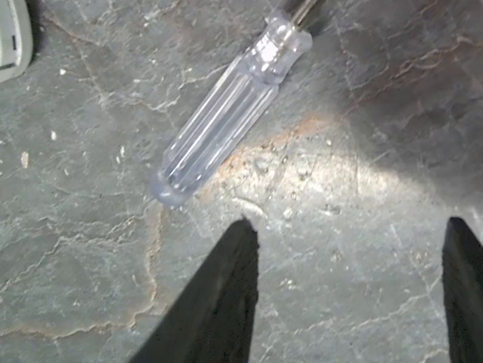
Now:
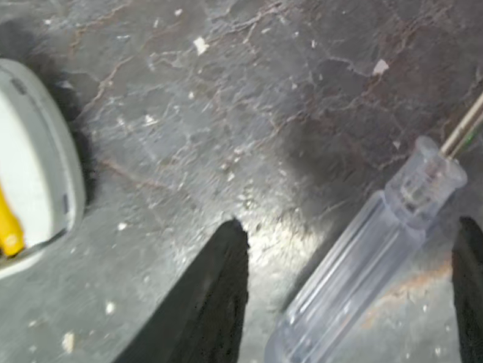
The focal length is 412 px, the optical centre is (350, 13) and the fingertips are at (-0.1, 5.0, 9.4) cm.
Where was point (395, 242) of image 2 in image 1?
[253, 94]
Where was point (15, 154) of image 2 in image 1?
out of view
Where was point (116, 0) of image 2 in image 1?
out of view
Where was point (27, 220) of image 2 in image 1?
out of view
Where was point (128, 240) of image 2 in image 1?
[66, 83]
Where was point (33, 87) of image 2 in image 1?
out of view
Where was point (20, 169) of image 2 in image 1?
out of view
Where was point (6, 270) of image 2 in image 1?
out of view
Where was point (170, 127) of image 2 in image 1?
out of view
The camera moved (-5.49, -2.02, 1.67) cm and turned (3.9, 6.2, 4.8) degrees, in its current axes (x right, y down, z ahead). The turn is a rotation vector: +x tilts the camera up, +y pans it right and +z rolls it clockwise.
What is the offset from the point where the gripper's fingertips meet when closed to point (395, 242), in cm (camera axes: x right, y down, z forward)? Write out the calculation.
In image 1: (253, 94)
Lens distortion: small
Corrected for the turn = (253, 94) rotated by (-3.9, -6.2, -4.8) degrees = (211, 137)
Disparity in x = 211 − 395 = -184 px
Pixels from centre = 211 − 350 = -139 px
Depth = (focal length × move right − pixels from centre × move ahead) / disparity = (412 × (-5.49) − (-139) × 1.67) / (-184) = (-2261.88 − (-232.13)) / (-184) = -2029.75 / (-184) = 11.0 cm
Right of the camera ≈ 1.2 cm
Down from the camera ≈ 5.7 cm
From the fingertips = (right, down, depth) − fingertips = (1.2, 5.7, 11.0) − (-0.1, 5.0, 9.4) = (1.3, 0.7, 1.6) cm
Between the fingers? maybe
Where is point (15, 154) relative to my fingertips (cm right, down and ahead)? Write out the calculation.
In image 1: out of view, so can't triangulate
Estimated depth ≈ 11.3 cm
Right of the camera ≈ -9.2 cm
Down from the camera ≈ 3.6 cm
From the fingertips = (right, down, depth) − fingertips = (-9.2, 3.6, 11.3) − (-0.1, 5.0, 9.4) = (-9.1, -1.4, 1.9) cm
Between the fingers? no
